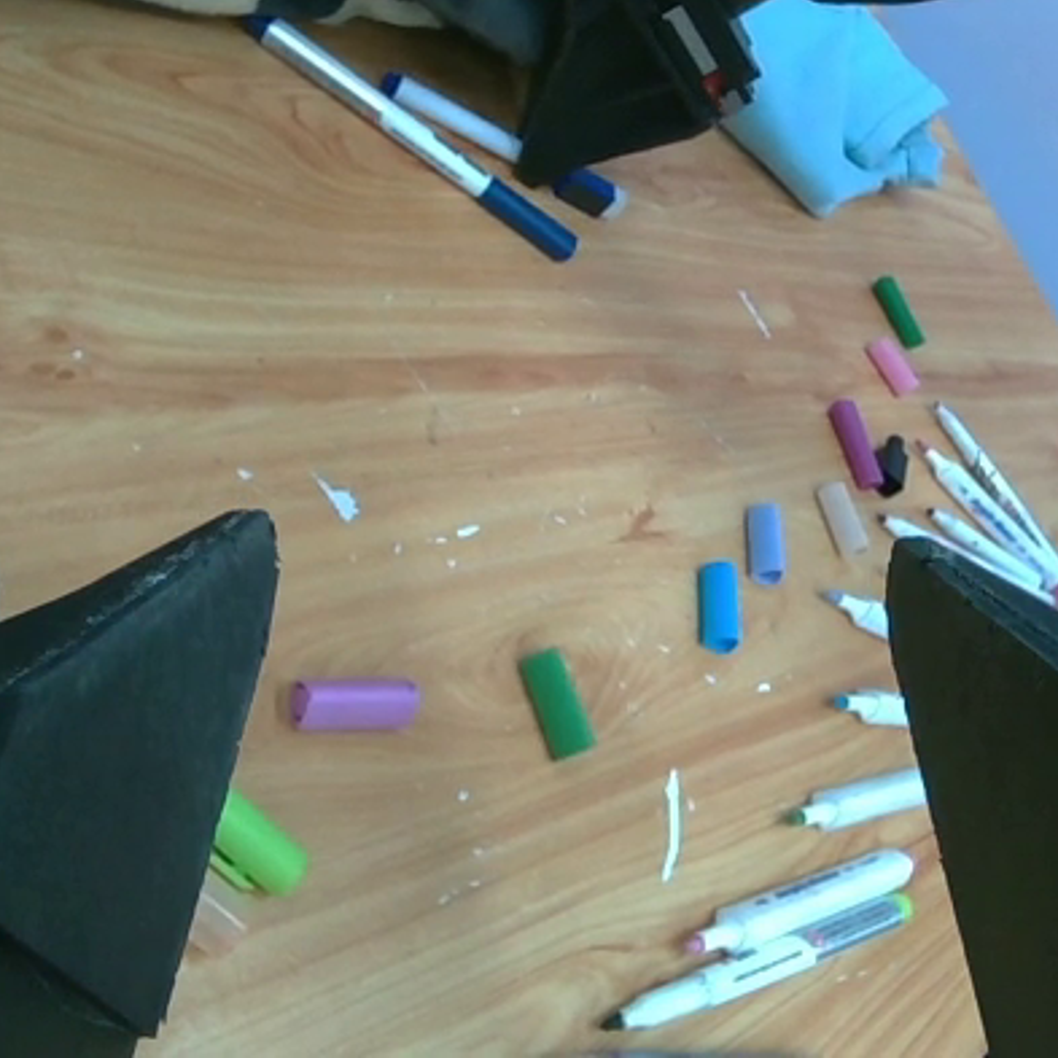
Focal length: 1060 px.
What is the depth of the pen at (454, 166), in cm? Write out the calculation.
Physical size: about 14.0 cm
Opposite edges: (251, 17), (572, 253)
Size in pixels = sqrt((572 - 251)^2 + (253 - 17)^2) = 398 px
Distance = focal length * physical size / size in pixels = 1060 * 14.0 / 398 = 37.3 cm
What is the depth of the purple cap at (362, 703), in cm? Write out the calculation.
Physical size: about 3.2 cm
Opposite edges: (292, 703), (418, 703)
Size in pixels = 418 - 292 = 126 px
Distance = focal length * physical size / size in pixels = 1060 * 3.2 / 126 = 26.9 cm
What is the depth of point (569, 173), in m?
0.417
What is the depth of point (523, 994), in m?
0.259
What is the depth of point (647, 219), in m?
0.470
